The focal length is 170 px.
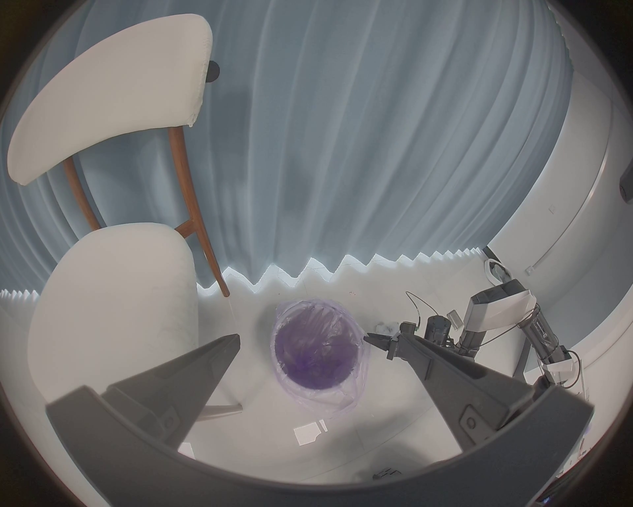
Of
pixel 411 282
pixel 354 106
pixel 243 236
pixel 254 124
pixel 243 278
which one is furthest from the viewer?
pixel 411 282

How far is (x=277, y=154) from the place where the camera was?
1.318 ft

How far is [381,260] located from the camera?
103.2cm

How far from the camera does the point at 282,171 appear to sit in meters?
0.455

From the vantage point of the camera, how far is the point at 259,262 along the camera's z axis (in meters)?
0.625

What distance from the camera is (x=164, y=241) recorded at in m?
0.247

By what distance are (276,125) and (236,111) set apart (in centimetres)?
9.8

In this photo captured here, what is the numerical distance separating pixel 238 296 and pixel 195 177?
477mm

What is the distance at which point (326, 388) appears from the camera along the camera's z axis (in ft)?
1.035

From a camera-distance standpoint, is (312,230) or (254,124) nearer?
(254,124)

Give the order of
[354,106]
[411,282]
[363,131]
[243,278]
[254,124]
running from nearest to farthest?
1. [254,124]
2. [354,106]
3. [363,131]
4. [243,278]
5. [411,282]

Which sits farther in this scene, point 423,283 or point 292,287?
point 423,283

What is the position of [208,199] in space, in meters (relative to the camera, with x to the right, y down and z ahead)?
(-0.329, -0.166, 0.457)

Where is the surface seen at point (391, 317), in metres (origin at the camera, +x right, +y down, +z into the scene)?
(0.369, 0.306, 0.763)

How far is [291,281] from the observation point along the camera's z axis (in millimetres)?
773

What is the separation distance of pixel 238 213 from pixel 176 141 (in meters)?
0.259

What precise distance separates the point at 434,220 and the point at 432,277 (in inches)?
17.33

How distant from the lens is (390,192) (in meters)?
0.627

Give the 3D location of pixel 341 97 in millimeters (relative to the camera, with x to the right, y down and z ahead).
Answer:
(52, -316, 267)

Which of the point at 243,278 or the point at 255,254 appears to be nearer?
the point at 255,254

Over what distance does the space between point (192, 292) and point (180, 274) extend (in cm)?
3.5

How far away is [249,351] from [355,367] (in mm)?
381

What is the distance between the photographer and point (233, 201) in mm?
438
